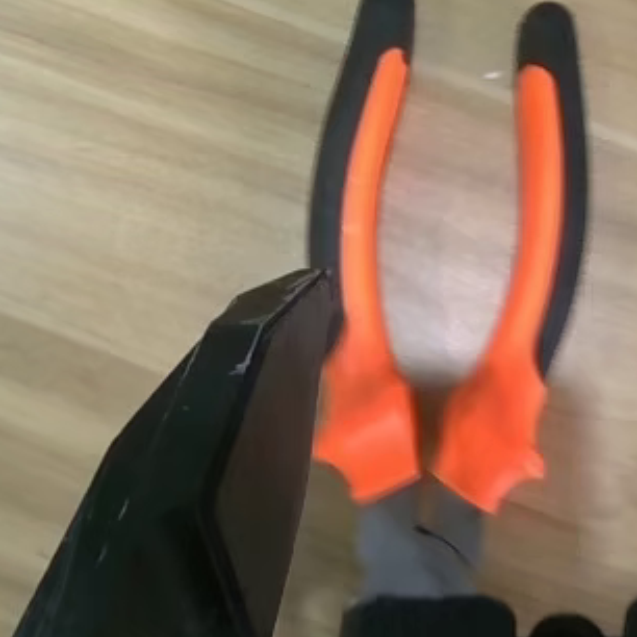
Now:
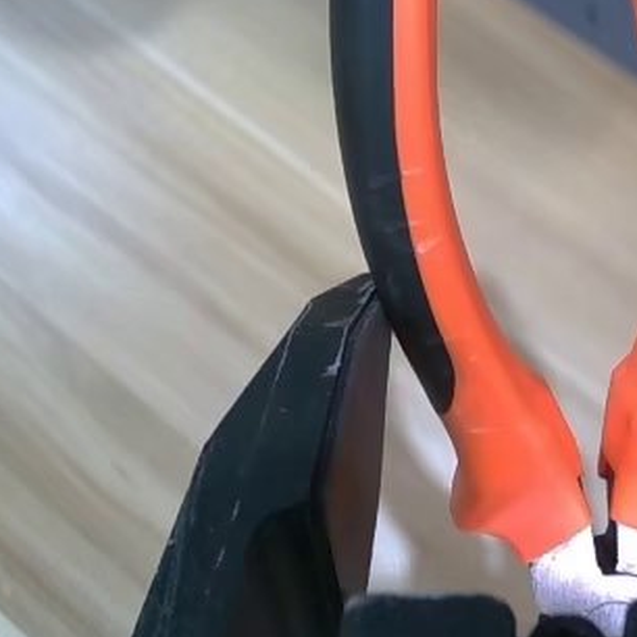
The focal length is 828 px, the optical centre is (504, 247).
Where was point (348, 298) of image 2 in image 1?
on the gripper
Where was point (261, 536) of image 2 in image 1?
on the gripper
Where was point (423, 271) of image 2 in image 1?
moved
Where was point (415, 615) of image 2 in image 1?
on the gripper
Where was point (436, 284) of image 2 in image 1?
moved
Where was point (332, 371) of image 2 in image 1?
on the gripper
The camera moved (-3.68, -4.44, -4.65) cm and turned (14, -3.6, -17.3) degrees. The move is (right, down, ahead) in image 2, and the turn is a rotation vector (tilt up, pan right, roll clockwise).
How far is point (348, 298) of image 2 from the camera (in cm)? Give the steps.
Match in image 1: it moves with the camera, so can't triangulate
Estimated depth ≈ 11.0 cm
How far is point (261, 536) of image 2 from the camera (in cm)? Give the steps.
Match in image 1: it moves with the camera, so can't triangulate
Estimated depth ≈ 7.5 cm
